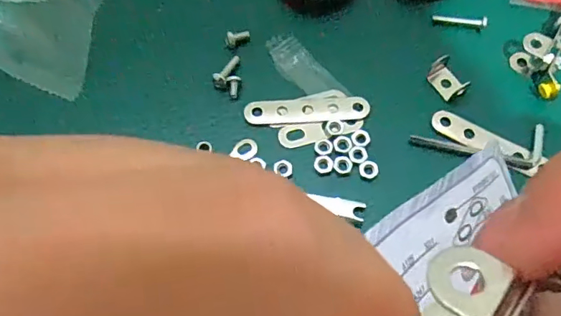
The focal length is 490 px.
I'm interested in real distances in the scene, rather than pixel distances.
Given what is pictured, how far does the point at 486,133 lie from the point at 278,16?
3.88 inches

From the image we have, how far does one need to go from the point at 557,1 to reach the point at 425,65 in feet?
0.218

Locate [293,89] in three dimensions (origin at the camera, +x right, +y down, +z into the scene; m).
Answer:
(0.005, -0.028, 0.199)

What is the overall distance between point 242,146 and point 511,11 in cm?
13.3

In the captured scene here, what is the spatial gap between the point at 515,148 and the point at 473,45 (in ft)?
0.160

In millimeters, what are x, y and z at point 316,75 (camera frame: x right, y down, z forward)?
(15, -34, 201)

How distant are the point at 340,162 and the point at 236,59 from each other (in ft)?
0.200

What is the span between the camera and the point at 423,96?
0.198m

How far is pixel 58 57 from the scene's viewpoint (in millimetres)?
199

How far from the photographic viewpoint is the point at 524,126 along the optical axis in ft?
0.629

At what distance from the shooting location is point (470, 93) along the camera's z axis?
198 millimetres

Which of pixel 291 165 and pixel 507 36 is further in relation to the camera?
pixel 507 36

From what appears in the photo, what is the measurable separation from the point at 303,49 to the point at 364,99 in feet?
0.113

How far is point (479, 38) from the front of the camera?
0.684 ft

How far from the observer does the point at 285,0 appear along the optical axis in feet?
0.700

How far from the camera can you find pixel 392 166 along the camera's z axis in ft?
0.608

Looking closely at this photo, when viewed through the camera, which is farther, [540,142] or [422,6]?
[422,6]

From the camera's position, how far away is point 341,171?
0.605ft

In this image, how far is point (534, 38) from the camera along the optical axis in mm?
192

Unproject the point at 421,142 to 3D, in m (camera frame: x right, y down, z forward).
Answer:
(0.055, -0.006, 0.189)

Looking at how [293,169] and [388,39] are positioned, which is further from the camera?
[388,39]
